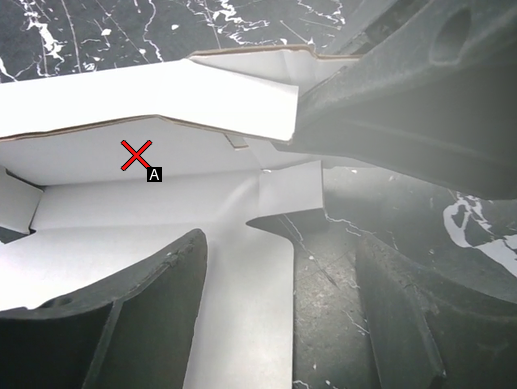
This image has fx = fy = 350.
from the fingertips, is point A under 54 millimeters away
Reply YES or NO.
NO
